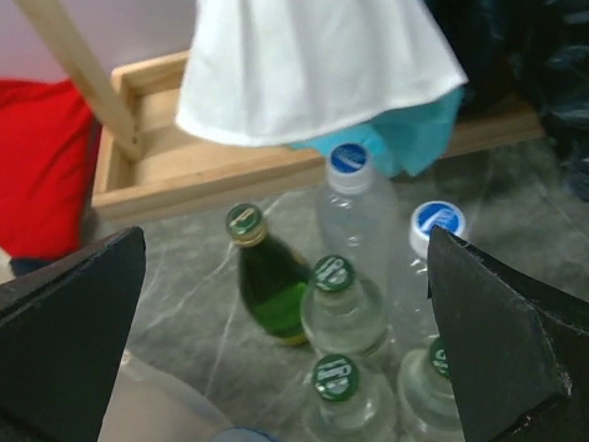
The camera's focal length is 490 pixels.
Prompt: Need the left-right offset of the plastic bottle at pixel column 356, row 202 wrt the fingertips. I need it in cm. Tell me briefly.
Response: Close to 4 cm right.

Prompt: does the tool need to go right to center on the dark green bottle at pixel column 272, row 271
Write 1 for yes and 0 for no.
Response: 0

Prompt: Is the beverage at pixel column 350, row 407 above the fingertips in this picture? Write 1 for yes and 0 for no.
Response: 0.

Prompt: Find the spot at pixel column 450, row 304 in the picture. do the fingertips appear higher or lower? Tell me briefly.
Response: In the picture, the fingertips appear higher than the spot at pixel column 450, row 304.

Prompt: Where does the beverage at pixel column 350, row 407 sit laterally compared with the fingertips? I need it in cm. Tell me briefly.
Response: It comes to 3 cm right.

